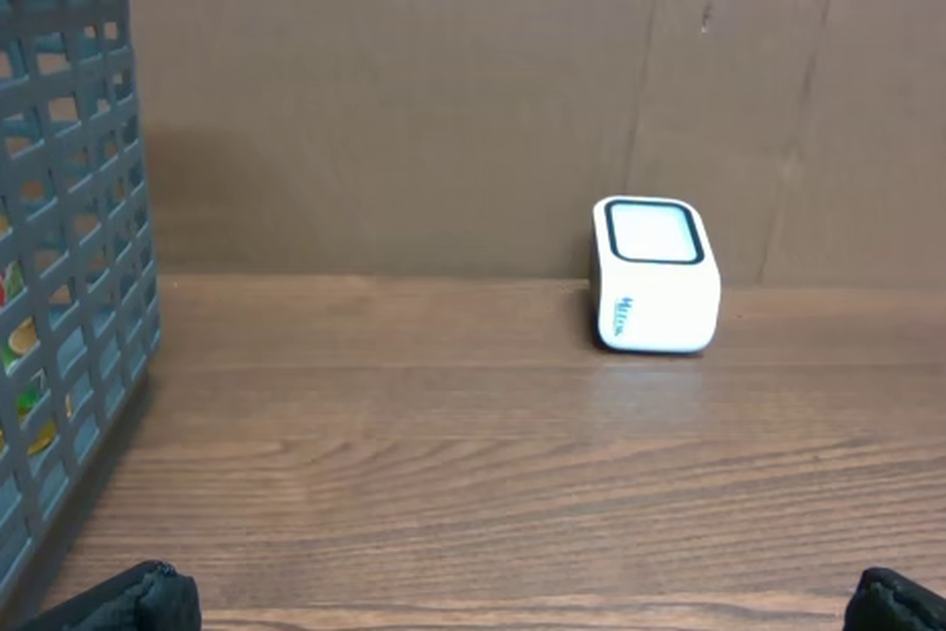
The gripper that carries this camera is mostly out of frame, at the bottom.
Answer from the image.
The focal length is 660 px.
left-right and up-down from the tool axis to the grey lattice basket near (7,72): Left: 18.3 cm, then up: 6.4 cm.
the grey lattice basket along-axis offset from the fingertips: 19.1 cm.
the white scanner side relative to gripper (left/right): Right.
